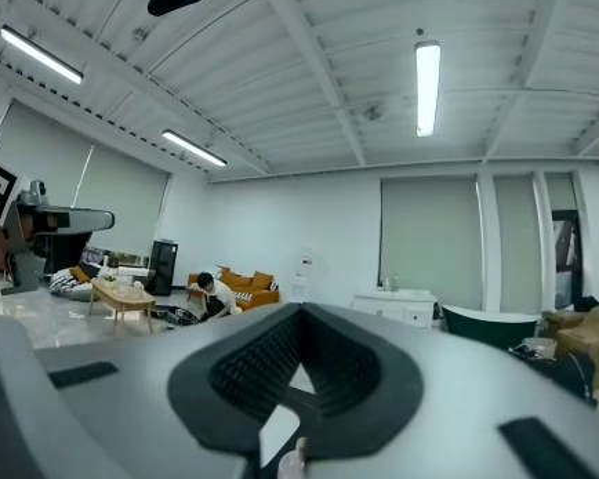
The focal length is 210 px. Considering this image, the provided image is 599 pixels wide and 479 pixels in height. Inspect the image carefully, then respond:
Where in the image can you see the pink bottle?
(293, 468)

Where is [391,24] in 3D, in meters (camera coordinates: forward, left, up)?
(0.957, -0.696, 1.536)

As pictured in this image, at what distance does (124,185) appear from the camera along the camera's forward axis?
129.08 inches

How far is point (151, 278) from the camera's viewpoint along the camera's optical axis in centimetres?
359.6

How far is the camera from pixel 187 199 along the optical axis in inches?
169.99

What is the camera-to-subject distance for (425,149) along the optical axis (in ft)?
8.54

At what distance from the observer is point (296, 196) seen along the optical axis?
145.86 inches

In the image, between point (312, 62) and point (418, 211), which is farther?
point (418, 211)

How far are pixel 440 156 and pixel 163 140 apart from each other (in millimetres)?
4662

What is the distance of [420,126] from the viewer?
170.1 cm

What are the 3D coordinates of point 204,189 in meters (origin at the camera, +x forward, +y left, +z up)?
(4.672, 2.297, 1.151)

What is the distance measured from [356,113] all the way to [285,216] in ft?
7.10

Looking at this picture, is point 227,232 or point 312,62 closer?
point 312,62

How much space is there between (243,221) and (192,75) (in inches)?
112.31

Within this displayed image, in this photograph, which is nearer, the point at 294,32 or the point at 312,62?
the point at 294,32

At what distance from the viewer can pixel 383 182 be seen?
3.15 m

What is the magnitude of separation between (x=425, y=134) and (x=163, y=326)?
12.381ft

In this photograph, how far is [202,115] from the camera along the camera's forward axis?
7.660 ft
